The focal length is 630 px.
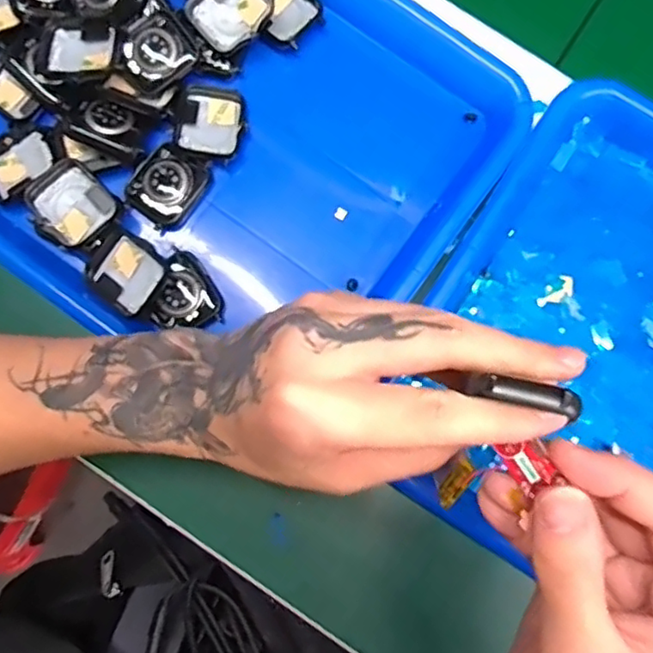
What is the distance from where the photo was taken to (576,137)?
0.363 m

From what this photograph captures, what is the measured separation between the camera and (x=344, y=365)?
0.666ft

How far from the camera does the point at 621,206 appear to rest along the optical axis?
360 millimetres

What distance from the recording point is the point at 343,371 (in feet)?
0.666

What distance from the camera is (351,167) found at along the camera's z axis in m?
0.366

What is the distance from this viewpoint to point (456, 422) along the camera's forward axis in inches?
7.74

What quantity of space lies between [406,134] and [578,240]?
0.379 feet

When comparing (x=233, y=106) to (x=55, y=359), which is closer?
(x=55, y=359)

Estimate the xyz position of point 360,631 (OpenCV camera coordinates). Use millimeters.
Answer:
(18, 164, 338)

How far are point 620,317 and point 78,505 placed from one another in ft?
3.026

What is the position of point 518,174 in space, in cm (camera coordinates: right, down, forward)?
(10.4, -8.2, 34.1)

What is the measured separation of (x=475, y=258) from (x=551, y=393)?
0.157 m

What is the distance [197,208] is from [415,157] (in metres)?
0.129

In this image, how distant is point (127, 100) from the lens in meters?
0.349

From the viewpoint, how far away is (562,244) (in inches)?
13.99

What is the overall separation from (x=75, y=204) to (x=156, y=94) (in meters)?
0.077

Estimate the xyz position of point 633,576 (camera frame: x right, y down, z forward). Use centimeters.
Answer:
(10.7, 8.7, 21.9)

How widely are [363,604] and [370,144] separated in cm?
26.1

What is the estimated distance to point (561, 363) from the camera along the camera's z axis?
20.9 cm

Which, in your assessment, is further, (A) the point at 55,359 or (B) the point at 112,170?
(B) the point at 112,170
